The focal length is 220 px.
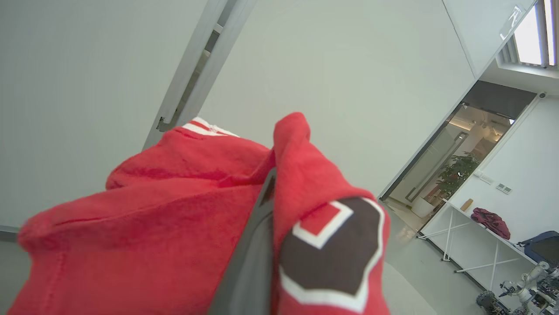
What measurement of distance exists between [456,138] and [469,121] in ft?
1.24

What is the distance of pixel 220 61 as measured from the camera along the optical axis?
52.8 cm

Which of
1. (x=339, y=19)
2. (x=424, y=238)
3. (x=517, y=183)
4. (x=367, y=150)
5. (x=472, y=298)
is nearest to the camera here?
(x=339, y=19)

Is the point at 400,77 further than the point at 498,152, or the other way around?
the point at 498,152

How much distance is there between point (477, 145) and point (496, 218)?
1597 millimetres

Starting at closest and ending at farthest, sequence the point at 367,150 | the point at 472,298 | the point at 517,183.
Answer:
the point at 367,150 → the point at 472,298 → the point at 517,183

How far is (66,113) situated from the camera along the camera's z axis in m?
0.45

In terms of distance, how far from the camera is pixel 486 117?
144.87 inches

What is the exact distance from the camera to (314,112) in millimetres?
699

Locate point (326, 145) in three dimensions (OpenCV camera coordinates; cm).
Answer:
(17.3, -4.1, 79.0)

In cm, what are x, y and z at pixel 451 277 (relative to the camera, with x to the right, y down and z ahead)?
(220.7, 155.0, 266.3)

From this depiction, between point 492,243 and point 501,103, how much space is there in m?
2.17

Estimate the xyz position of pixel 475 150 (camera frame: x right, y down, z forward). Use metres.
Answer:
(3.490, -0.113, 3.709)

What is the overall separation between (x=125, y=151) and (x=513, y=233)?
4.08m

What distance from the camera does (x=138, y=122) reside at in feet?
1.71

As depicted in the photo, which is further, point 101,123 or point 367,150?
point 367,150

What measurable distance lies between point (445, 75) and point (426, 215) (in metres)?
4.07

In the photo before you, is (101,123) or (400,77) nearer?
(101,123)

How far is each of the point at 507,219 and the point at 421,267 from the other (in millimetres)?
1414

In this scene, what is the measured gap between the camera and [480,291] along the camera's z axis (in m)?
2.69

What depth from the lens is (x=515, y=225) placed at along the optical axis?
2.60 m

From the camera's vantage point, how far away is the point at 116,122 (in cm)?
50.5

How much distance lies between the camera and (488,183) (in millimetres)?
2995
